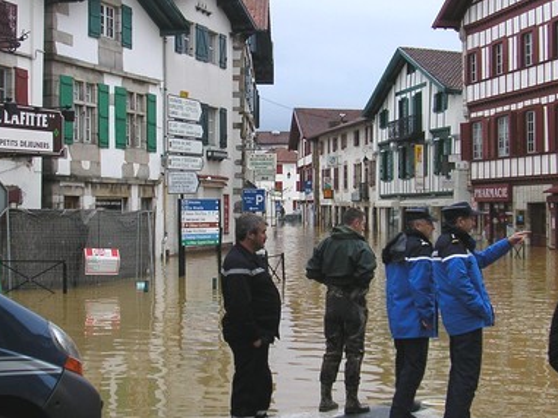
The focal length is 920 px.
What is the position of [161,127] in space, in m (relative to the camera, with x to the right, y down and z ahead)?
(-3.92, -2.72, 30.55)

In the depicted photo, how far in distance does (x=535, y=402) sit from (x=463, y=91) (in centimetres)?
3573

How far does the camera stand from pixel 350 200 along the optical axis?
67.1 m

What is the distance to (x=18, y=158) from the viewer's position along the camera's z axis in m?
22.6

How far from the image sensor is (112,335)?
1331 centimetres

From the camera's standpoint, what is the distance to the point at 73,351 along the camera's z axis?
5.49m

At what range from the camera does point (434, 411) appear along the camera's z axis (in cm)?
825

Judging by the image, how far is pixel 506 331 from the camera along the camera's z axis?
14.2 meters

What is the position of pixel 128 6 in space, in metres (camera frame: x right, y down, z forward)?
(-4.73, -6.36, 28.61)

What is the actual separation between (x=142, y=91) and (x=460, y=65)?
1017 inches

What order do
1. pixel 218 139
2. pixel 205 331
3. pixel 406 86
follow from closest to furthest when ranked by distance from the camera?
pixel 205 331 < pixel 218 139 < pixel 406 86

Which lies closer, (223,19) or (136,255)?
(136,255)

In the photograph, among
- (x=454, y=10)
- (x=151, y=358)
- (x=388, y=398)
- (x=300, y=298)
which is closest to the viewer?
(x=388, y=398)

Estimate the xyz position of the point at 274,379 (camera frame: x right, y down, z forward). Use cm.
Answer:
(-5, 190, 1020)

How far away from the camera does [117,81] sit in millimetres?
27939

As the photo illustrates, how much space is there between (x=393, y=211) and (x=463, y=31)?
55.1ft

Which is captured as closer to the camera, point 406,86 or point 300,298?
point 300,298

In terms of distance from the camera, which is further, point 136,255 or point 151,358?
point 136,255

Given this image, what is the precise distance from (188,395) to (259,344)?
298 centimetres

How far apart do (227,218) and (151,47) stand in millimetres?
8847

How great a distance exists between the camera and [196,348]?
40.1 ft

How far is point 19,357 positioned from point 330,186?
6828 centimetres

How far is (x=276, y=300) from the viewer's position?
6.62 meters
